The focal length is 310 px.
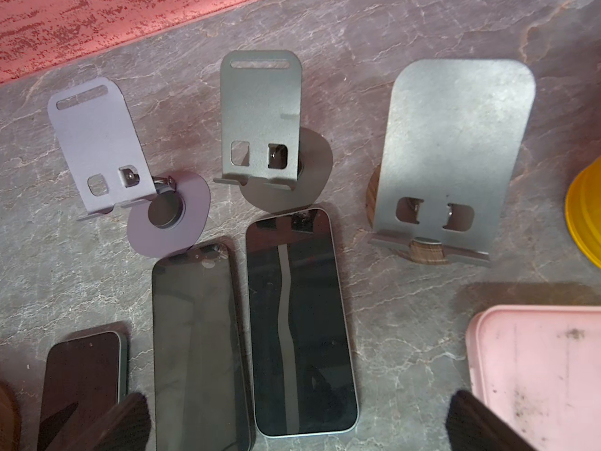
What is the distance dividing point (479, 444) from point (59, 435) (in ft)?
0.941

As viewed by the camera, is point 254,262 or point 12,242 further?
point 12,242

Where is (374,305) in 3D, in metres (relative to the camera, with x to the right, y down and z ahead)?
(0.053, 0.054, 0.223)

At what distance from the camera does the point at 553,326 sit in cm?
17.2

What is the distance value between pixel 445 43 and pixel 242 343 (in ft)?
0.995

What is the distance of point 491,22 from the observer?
29.0cm

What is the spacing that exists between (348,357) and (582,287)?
0.511 feet

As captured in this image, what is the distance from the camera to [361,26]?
321 mm

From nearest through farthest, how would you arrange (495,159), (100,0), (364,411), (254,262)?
(495,159), (364,411), (254,262), (100,0)

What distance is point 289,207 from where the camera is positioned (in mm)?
264

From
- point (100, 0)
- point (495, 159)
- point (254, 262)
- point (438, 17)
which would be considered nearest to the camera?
point (495, 159)

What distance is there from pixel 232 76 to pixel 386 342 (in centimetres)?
20.0

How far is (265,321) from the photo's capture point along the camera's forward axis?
22.7cm

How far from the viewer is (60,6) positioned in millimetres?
376

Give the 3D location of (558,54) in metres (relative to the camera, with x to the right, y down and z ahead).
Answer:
(0.212, -0.132, 0.265)

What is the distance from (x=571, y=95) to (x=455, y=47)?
98 millimetres

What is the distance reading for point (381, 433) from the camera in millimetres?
195

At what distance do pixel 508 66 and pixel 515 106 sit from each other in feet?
0.058

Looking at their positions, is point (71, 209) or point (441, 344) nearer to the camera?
point (441, 344)

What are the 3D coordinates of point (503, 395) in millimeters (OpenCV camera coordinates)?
(108, 85, 166)

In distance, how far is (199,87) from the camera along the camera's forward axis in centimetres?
33.9

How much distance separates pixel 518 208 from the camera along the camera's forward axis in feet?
0.746

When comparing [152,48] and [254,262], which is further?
[152,48]
